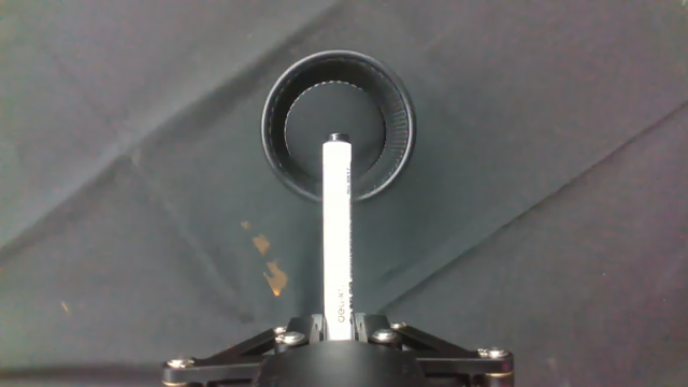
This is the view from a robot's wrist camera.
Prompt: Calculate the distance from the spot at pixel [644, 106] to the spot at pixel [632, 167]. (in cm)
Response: 4.7 centimetres

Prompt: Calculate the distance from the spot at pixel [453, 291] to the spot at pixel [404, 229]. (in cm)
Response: 6.3 centimetres

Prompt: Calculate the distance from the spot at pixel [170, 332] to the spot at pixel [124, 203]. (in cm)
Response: 10.5 centimetres

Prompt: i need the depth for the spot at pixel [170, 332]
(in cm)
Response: 37.5 centimetres

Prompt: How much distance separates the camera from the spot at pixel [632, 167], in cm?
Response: 38.3 centimetres

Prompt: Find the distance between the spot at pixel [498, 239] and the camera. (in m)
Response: 0.382 metres

